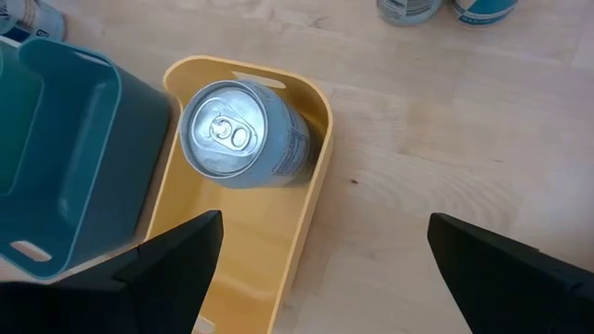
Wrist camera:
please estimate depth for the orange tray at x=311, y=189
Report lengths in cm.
19.3 cm or so.
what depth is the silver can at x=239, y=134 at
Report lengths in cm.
Roughly 16.2 cm from the viewpoint.
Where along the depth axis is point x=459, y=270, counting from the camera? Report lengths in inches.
Its depth is about 3.5 in.
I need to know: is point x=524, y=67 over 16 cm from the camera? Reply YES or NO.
YES
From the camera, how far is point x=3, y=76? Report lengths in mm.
Approximately 290 mm.
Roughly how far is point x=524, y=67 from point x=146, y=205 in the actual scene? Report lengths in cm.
They're about 37.5 cm apart.
